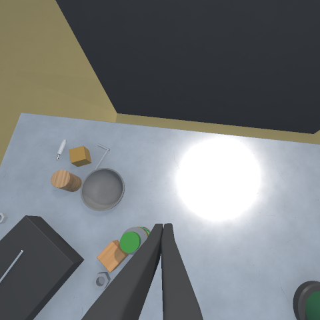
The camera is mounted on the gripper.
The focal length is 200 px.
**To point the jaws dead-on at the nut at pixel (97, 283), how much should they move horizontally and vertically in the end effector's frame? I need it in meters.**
0.138 m to the left and 0.175 m down in the end effector's frame.

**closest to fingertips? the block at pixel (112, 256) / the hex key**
The block is the nearer one.

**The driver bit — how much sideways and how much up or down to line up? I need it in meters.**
Move the gripper 0.280 m to the left and 0.137 m down.

